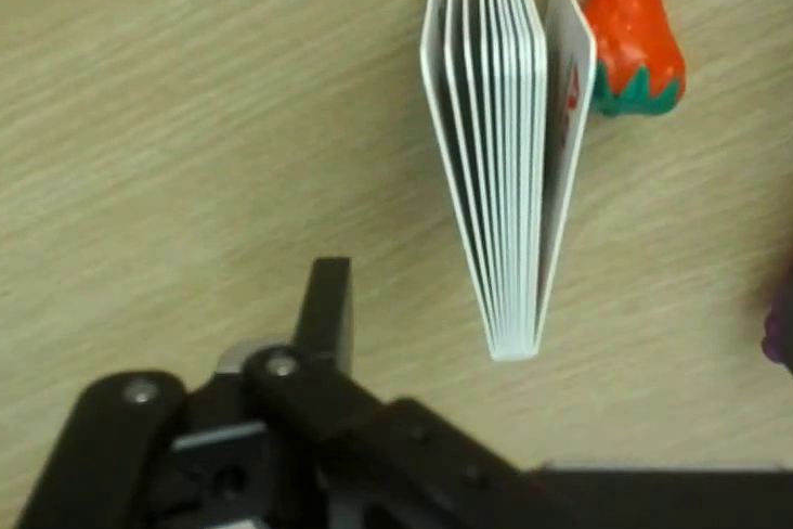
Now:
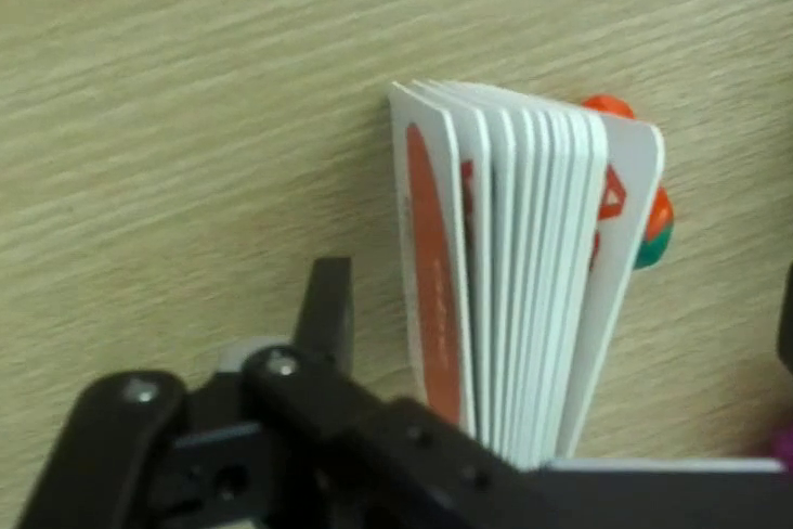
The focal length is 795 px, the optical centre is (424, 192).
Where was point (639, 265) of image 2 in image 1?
[656, 115]
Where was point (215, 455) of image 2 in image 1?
on the gripper
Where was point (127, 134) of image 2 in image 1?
[236, 42]
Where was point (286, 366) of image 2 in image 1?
on the gripper
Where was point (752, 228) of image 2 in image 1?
[787, 59]
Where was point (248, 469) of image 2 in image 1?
on the gripper
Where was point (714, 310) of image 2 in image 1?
[753, 135]
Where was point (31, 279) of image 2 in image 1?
[191, 156]
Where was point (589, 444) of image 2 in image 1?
[645, 252]
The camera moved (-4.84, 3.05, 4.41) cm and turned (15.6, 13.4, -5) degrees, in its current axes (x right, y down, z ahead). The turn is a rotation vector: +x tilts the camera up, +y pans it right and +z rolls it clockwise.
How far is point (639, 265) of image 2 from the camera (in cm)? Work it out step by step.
Match in image 1: (656, 115)
Lens distortion: small
With the camera's turn undone = (656, 115) rotated by (-15.6, -13.4, 5) degrees = (461, 345)
Disparity in x = 461 - 639 = -178 px
Pixels from centre = 461 - 424 = 37 px
Depth = (focal length * move right - pixels from centre * move ahead) / disparity = (795 * (-4.84) - 37 * 4.41) / (-178) = (-3847.8 - 163.17) / (-178) = -4010.97 / (-178) = 22.5 cm
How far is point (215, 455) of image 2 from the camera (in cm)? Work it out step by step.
Match in image 1: it moves with the camera, so can't triangulate
Depth by eye ≈ 11.1 cm
